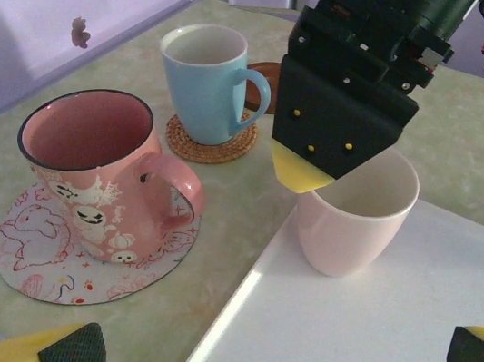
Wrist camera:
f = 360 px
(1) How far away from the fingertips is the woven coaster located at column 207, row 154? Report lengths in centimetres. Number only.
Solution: 32.4
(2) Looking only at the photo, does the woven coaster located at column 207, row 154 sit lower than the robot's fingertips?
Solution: no
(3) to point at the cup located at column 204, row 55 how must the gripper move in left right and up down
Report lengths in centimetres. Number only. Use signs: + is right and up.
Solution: (-7.8, 3.1)
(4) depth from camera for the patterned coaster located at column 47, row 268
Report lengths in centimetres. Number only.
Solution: 30.3
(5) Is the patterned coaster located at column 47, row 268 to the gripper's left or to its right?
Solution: left
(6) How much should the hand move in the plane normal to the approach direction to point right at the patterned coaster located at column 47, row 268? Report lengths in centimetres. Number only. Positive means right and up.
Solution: (-19.5, -11.9)
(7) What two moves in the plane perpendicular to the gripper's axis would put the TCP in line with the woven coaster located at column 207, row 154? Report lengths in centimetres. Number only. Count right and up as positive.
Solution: (-7.8, -6.8)
